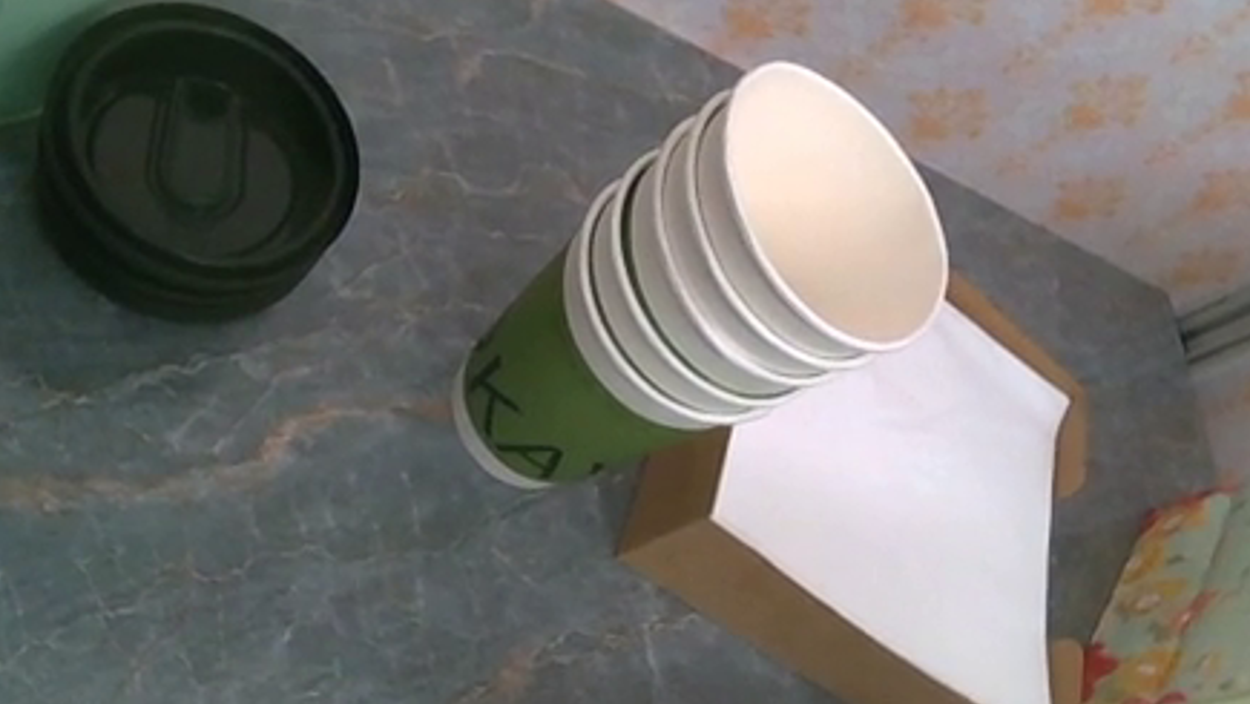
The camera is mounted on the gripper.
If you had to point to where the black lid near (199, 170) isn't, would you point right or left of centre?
Right

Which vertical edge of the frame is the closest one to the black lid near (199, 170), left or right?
Left

